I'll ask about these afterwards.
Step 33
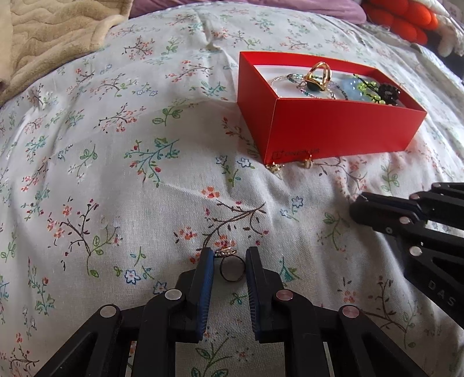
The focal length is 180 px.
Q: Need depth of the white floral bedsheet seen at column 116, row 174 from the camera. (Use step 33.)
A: ~15.0cm
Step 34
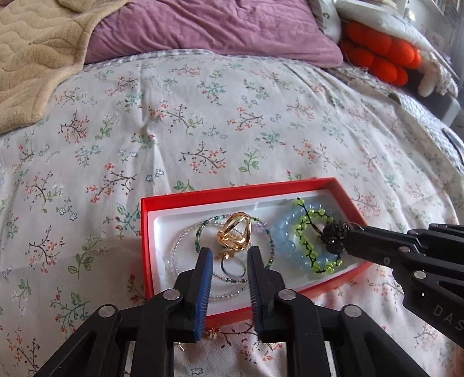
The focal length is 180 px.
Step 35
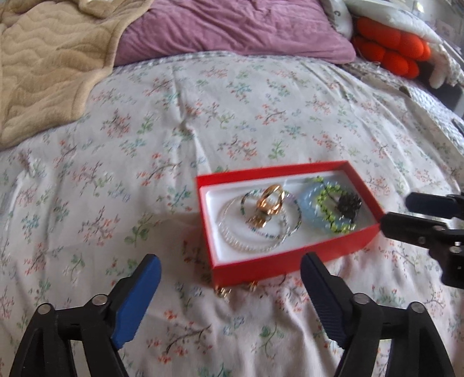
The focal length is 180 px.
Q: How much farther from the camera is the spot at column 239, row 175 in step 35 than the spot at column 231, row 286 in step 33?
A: 10.0cm
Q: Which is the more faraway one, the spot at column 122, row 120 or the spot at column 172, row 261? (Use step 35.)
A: the spot at column 122, row 120
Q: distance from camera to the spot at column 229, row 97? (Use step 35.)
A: ~35.5cm
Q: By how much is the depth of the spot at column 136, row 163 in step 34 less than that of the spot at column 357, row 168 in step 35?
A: 6.2cm
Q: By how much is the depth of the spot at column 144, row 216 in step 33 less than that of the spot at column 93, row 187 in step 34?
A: 7.2cm
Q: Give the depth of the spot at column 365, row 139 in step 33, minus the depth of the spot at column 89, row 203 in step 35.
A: -7.5cm
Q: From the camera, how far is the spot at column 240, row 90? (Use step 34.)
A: ~33.5cm
